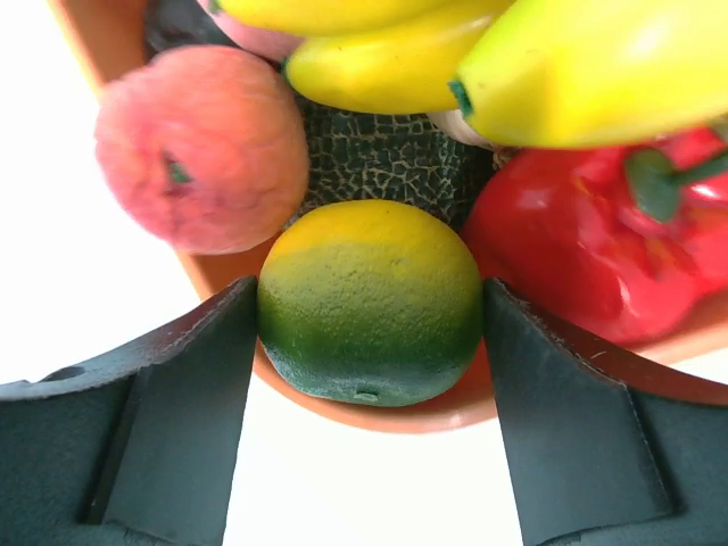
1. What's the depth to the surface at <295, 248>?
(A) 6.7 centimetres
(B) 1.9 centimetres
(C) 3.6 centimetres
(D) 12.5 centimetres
D
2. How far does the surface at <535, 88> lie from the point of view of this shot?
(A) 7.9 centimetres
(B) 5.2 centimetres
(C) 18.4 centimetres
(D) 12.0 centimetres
A
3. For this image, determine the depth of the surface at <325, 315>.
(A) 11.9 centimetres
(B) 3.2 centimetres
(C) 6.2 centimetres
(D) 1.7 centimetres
A
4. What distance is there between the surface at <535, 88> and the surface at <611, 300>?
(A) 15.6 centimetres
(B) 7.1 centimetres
B
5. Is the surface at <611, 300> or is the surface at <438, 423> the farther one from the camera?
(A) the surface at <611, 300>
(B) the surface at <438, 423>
B
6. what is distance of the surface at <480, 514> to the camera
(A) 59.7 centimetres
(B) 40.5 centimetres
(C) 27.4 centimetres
C
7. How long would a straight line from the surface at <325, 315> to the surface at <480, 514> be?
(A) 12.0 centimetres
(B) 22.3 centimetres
B
